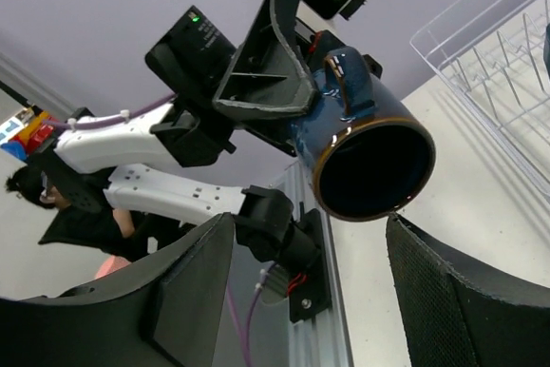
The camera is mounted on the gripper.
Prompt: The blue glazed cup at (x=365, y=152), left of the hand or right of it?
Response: Right.

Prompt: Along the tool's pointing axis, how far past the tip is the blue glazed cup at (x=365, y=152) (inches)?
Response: 2.1 inches.

